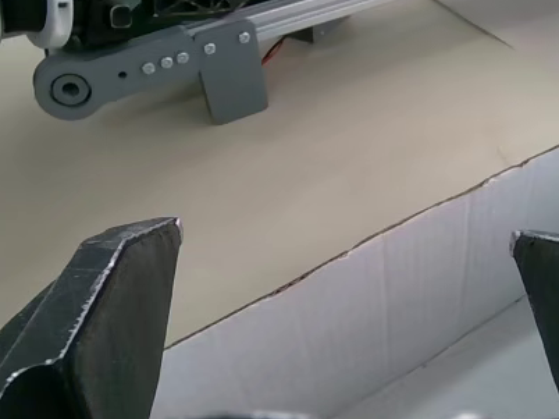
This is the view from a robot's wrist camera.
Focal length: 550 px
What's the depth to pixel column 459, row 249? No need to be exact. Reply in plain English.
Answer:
Around 21 centimetres.
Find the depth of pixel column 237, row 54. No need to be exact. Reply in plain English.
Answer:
Roughly 36 centimetres from the viewpoint.
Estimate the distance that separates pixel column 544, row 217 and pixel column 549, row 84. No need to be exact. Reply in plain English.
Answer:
Roughly 20 centimetres in a straight line.
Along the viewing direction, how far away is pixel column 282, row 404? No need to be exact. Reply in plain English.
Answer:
Somewhere near 20 centimetres.
